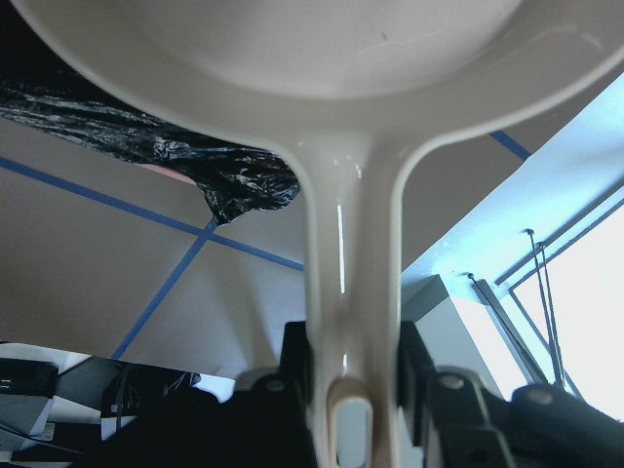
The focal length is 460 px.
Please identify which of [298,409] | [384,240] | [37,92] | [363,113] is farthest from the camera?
[37,92]

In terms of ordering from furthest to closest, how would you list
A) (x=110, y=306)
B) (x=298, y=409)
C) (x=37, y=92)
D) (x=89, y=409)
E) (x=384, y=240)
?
(x=89, y=409) > (x=110, y=306) > (x=37, y=92) > (x=384, y=240) > (x=298, y=409)

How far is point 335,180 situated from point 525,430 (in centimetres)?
8.6

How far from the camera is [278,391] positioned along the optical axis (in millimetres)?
107

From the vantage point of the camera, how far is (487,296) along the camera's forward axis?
5.878ft

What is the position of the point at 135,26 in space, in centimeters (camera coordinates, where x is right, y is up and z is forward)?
(-6.6, 7.4, 16.3)

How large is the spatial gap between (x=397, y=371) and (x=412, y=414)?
0.016 meters

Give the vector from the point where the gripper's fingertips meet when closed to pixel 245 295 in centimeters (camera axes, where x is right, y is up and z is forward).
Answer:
(-9.7, -3.3, 36.4)

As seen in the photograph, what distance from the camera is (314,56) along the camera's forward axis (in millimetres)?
179

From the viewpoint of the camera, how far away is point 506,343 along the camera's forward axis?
1676 mm

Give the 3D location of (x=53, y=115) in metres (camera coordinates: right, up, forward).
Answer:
(-0.139, 0.062, 0.238)

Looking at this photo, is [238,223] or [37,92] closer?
[37,92]

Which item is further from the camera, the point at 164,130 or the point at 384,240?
the point at 164,130

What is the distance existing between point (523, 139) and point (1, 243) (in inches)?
19.57

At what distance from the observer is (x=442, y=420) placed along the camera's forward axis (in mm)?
91

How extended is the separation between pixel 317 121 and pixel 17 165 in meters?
0.311

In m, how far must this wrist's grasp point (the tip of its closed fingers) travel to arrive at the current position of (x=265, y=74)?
0.108

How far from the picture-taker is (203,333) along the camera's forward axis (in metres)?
0.556

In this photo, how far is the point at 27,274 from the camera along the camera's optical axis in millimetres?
438

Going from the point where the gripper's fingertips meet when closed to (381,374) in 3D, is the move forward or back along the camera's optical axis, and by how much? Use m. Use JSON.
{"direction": "back", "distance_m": 0.018}

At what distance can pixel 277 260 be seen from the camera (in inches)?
19.43

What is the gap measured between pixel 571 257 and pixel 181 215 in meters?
1.696

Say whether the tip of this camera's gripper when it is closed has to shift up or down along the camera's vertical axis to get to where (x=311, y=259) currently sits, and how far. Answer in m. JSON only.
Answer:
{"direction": "up", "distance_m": 0.030}

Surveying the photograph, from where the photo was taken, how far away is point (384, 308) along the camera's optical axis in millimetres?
140

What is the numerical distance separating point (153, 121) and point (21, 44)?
70 millimetres

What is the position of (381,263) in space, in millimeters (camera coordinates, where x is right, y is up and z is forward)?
(19, -9, 142)

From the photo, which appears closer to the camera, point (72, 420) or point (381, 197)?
point (381, 197)
